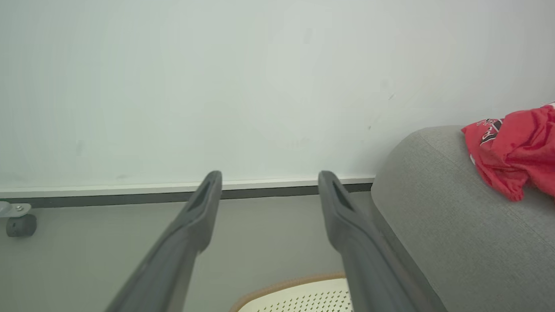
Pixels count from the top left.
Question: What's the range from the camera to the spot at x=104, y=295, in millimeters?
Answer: 470

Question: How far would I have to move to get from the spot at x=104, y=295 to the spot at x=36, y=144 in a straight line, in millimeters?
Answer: 382

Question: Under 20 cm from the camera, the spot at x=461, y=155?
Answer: no

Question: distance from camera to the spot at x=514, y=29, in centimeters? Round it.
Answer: 64

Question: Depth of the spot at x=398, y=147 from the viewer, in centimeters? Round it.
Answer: 61

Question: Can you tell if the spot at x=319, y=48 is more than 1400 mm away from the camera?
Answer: no

